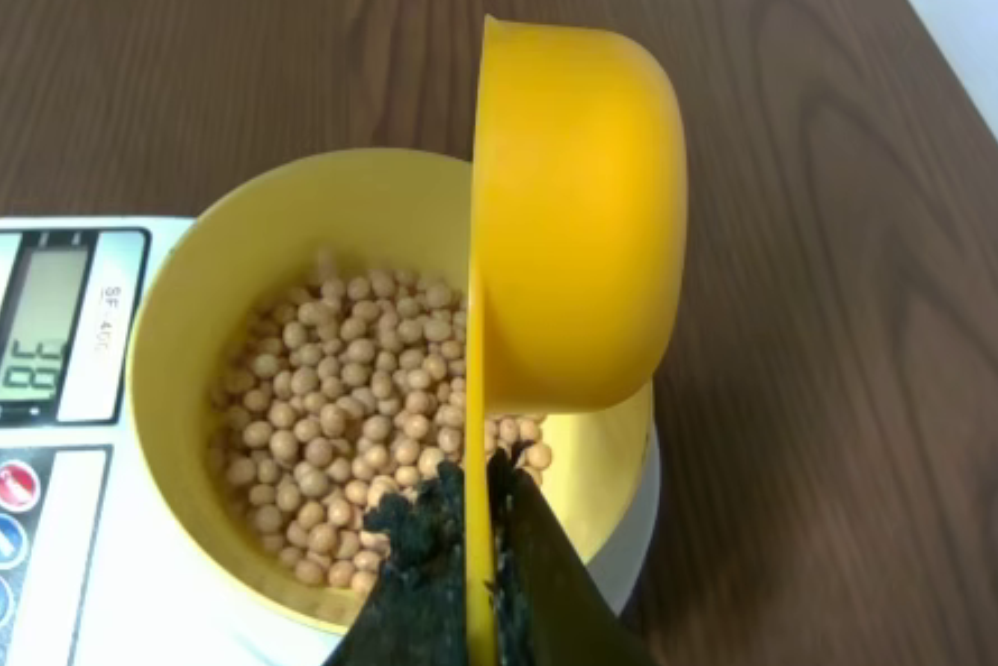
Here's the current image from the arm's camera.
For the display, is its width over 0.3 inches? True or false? True.
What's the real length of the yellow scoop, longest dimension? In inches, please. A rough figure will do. 2 inches.
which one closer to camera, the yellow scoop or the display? The yellow scoop.
